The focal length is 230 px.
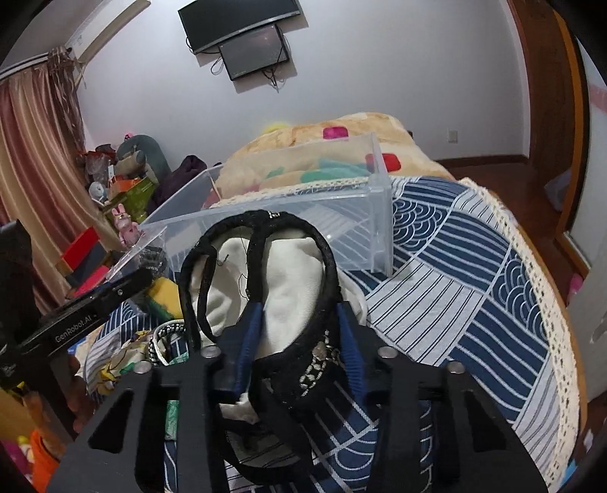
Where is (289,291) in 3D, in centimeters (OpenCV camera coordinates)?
(-0.4, 1.9, 11.4)

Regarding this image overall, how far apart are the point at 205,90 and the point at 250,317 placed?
5.648 ft

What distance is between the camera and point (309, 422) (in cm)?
10.8

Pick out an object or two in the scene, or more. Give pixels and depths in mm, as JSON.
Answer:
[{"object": "box", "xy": [341, 212], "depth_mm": 149}]

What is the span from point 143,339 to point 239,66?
1544 millimetres

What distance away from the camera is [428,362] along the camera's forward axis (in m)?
0.114

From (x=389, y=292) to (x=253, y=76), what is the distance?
1.587 m

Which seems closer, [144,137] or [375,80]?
[375,80]

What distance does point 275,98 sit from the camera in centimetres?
129.0

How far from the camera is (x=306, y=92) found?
125.6cm

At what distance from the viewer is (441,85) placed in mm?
1074

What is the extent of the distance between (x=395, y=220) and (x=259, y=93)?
148.7 centimetres

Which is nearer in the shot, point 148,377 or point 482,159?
point 148,377

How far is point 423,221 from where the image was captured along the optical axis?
21.0 cm

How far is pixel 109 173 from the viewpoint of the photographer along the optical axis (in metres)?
1.338

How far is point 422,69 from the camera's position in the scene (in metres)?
1.027

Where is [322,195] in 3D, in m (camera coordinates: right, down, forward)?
(0.016, -0.036, 0.146)

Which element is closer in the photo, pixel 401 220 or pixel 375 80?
pixel 401 220
